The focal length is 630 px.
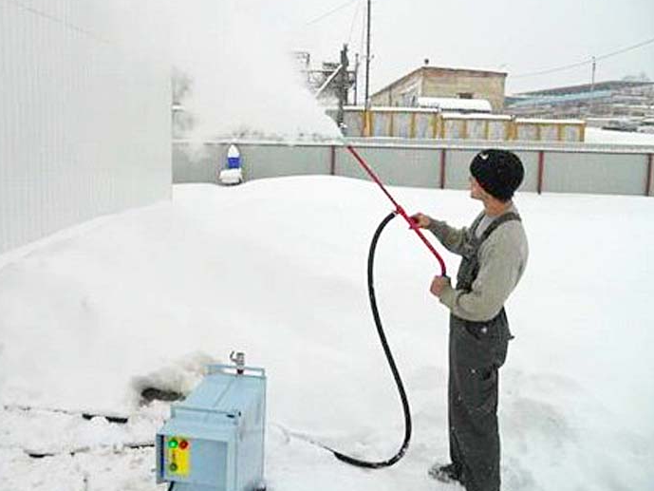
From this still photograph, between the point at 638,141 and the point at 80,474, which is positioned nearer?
the point at 80,474

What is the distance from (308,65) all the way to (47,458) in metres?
5.83

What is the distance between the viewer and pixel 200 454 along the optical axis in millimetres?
2150

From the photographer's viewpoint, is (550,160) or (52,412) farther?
(550,160)

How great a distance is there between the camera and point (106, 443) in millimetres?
3142

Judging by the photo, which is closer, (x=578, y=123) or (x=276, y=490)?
(x=276, y=490)

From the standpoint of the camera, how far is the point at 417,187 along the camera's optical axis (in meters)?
17.4

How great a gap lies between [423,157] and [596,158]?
4.60 metres

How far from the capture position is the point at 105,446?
3.13 metres

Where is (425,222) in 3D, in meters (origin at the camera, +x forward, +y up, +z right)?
(3.05, 0.11, 0.47)

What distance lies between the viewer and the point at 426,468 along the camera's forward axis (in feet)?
10.4

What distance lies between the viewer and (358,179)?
1543 cm

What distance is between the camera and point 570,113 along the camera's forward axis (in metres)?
23.1

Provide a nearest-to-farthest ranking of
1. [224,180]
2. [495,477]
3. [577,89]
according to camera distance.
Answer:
[495,477] < [224,180] < [577,89]

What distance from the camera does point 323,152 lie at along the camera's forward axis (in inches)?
688

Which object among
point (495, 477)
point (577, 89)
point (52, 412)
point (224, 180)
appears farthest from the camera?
point (577, 89)

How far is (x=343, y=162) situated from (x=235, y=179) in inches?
119

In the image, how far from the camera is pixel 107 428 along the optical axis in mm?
3257

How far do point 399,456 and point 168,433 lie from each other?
1.41m

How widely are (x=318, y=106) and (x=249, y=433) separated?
3.67m

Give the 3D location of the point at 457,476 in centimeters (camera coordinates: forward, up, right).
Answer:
(306, -111, 62)

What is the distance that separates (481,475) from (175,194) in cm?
1083

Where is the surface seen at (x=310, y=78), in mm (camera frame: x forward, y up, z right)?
(10837, 2875, -278)
